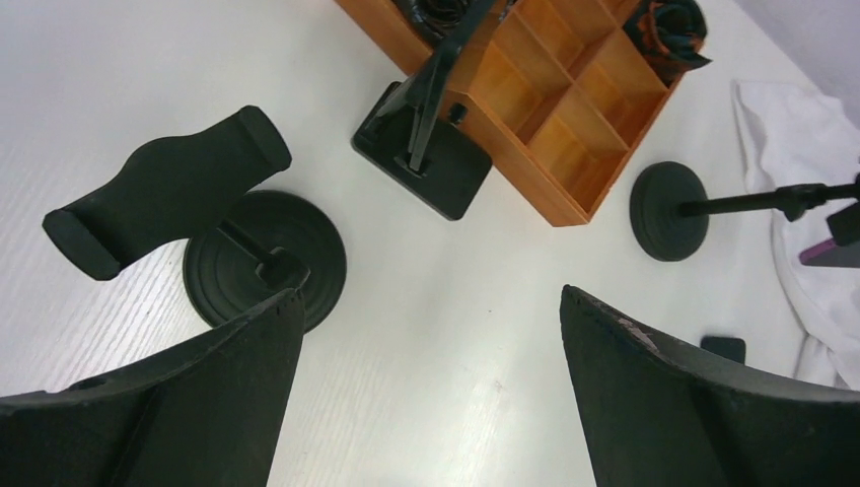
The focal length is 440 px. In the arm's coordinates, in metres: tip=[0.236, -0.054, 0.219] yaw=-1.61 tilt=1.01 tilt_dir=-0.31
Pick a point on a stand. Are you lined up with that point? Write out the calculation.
Stand: pixel (672, 207)
Spot straight below the gripper: (328, 288)
Offset right in the picture ≈ 0.365 m
Offset up in the picture ≈ 0.082 m
Picture right, in the arm's axes = (cos(yaw), sin(yaw)) = (cos(-1.61), sin(-1.61)) = (-0.039, -0.999)
Picture up, in the arm's axes = (-sin(yaw), cos(yaw)) = (0.999, -0.039)
Move = offset right × picture right + offset up × picture up = 0.365 × (-0.039, -0.999) + 0.082 × (0.999, -0.039) = (0.068, -0.368) m
New position = tip + move = (0.236, -0.054) + (0.068, -0.368) = (0.304, -0.422) m
Distance to move = √(0.068² + (-0.368)²) = 0.374 m
Lined up (within 0.02 m)? 0.374 ≥ 0.02, so no
